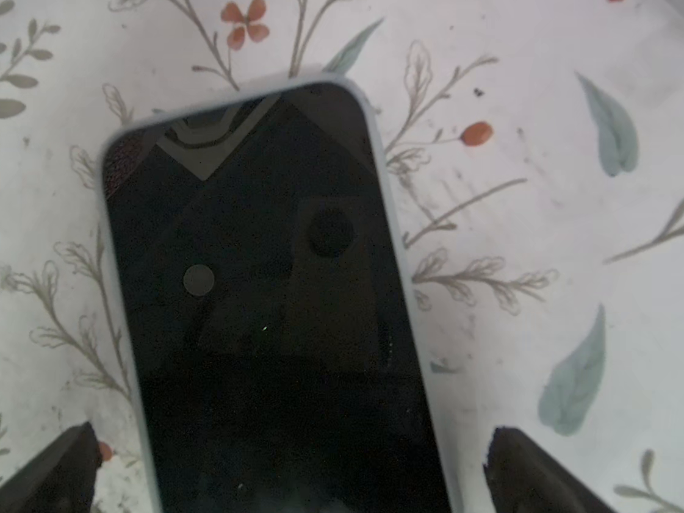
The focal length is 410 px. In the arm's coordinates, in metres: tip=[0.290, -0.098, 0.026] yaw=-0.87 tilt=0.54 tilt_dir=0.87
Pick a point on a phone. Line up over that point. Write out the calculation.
Phone: at (302, 499)
Spot straight below the gripper: (303, 430)
Gap right in the picture ≈ -0.001 m
Gap up in the picture ≈ -0.016 m
Picture right, in the arm's axes = (cos(yaw), sin(yaw)) = (cos(-0.87), sin(-0.87)) = (0.645, -0.764)
Picture up, in the arm's axes = (-sin(yaw), cos(yaw)) = (0.764, 0.645)
Move = gap right × picture right + gap up × picture up = -0.001 × (0.645, -0.764) + (-0.016) × (0.764, 0.645) = (-0.013, -0.010) m
New position = tip + move = (0.290, -0.098) + (-0.013, -0.010) = (0.277, -0.108) m
Length of the move = √((-0.013)² + (-0.010)²) = 0.016 m
Lined up before moving (within 0.02 m)? 0.016 < 0.02, so yes
